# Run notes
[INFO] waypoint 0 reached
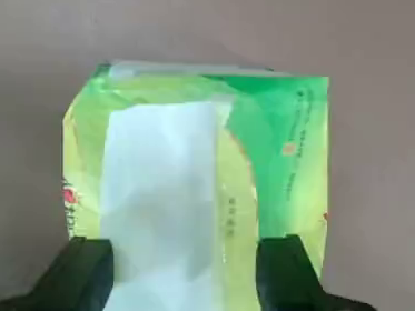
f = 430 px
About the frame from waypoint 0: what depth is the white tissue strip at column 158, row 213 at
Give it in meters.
roughly 0.164 meters
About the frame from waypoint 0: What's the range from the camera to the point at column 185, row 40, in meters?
roughly 0.216 meters
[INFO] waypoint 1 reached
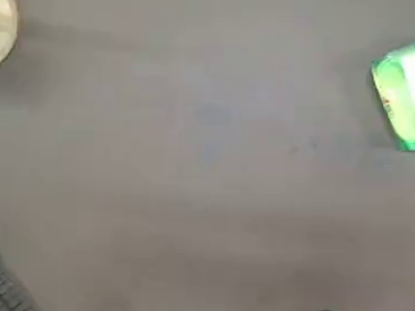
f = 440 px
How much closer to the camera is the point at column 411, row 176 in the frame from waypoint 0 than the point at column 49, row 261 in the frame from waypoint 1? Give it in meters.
0.400 meters
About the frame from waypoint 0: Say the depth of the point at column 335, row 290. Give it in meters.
roughly 0.258 meters
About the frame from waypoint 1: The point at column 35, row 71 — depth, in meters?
roughly 0.645 meters
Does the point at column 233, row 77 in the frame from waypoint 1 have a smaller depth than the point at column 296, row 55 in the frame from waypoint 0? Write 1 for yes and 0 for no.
0
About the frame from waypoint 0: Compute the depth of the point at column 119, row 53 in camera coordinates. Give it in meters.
roughly 0.211 meters
